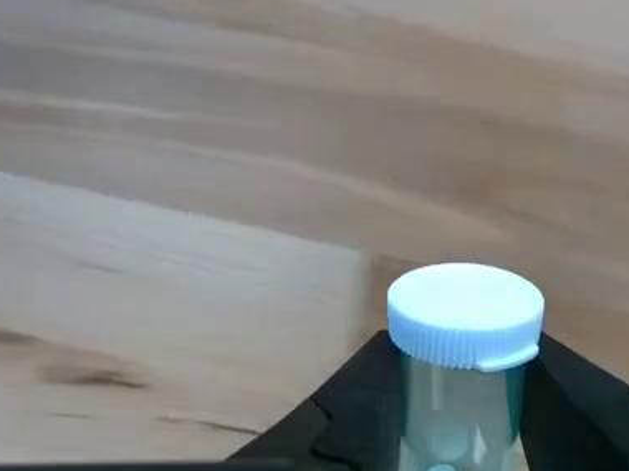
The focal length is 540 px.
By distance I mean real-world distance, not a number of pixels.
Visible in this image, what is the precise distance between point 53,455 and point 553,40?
7.06 inches

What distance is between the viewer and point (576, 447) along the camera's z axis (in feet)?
0.213

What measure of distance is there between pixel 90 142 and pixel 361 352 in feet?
0.314

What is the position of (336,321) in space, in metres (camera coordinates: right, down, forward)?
(0.006, 0.022, 0.139)

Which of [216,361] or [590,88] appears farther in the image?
[216,361]

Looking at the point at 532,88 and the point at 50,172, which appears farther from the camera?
the point at 50,172

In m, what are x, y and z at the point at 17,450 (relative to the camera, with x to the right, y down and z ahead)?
(-0.088, 0.065, 0.176)

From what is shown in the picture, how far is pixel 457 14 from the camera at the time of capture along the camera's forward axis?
0.117 meters

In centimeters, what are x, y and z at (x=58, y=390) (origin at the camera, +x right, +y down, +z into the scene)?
(-7.2, 4.5, 16.7)

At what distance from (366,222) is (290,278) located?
0.082ft

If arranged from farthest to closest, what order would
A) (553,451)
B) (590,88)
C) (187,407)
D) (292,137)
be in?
(187,407), (292,137), (590,88), (553,451)

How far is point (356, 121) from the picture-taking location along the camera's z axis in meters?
0.128

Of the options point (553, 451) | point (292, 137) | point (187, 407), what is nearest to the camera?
point (553, 451)

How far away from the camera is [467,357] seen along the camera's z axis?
3.19 inches

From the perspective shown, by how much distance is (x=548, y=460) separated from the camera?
0.247 feet

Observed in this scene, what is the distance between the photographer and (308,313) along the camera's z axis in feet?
0.463

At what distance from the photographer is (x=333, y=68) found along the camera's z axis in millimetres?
128

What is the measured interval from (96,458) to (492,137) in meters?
0.145

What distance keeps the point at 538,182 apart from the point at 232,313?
85 millimetres

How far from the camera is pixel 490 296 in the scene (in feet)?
0.292

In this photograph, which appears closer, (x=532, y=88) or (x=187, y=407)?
(x=532, y=88)

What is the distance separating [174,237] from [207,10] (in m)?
0.056

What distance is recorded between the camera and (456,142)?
0.123 metres
